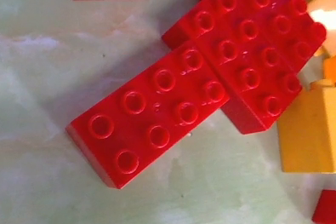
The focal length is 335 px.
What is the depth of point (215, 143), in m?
0.163
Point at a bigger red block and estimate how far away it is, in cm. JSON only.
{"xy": [251, 53], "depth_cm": 15.1}
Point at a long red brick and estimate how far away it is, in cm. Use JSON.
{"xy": [149, 115], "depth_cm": 13.2}
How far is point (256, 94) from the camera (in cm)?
15.0
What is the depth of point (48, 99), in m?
0.141
